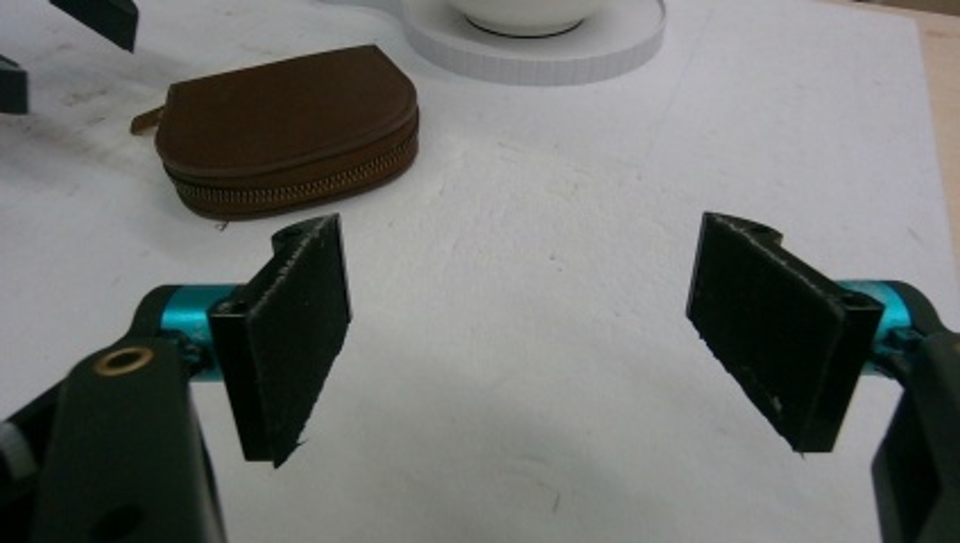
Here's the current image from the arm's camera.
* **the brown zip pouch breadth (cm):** 10
